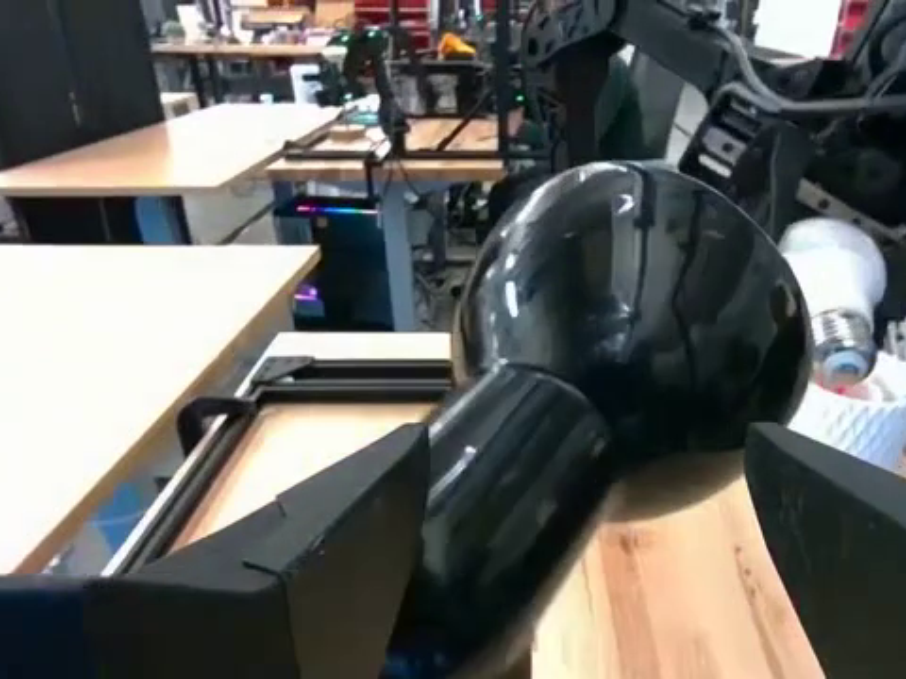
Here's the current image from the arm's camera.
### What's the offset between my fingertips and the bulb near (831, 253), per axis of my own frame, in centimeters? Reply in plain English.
12.1 cm right, 0.0 cm up and 17.7 cm forward in the gripper frame.

